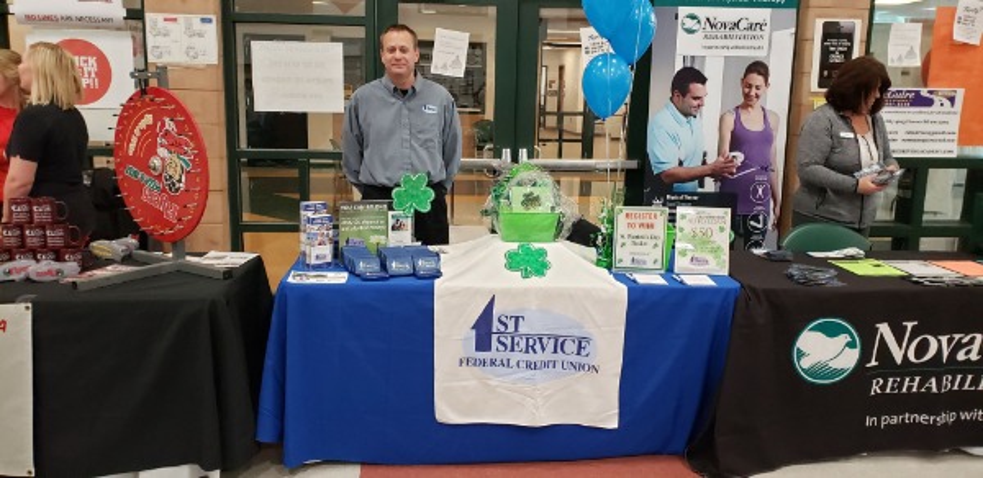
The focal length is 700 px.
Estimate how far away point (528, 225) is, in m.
2.434
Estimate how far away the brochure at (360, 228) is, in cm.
239.6
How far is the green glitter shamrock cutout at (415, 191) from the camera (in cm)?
243.4
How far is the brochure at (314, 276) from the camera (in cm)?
220.1
